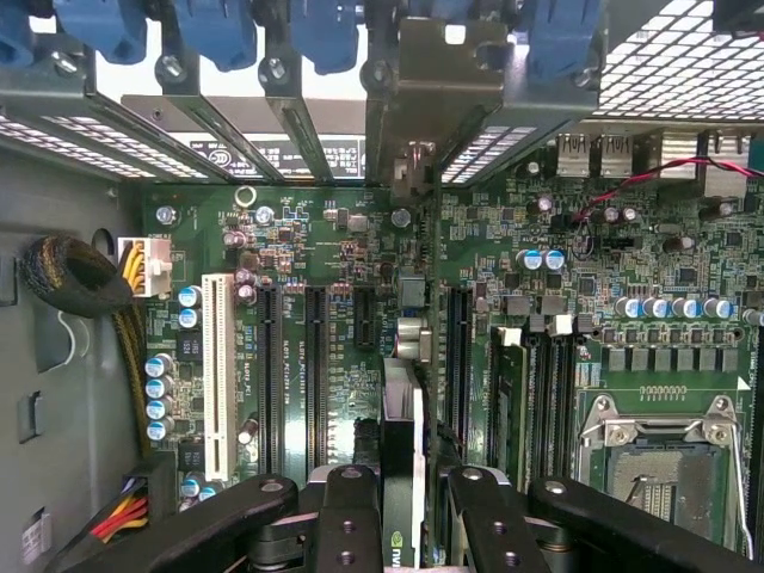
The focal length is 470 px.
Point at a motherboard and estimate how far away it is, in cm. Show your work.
Location: (595, 358)
Edges: (148, 339), (756, 367)
Size in the image = sqrt((756 - 148)**2 + (367 - 339)**2) = 609 px
Physical size ~ 27.4 cm
Distance = focal length * physical size / size in the image = 470 * 27.4 / 609 = 21.1 cm
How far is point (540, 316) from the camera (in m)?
0.190
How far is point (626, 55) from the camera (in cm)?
11.5
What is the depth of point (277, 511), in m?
0.093
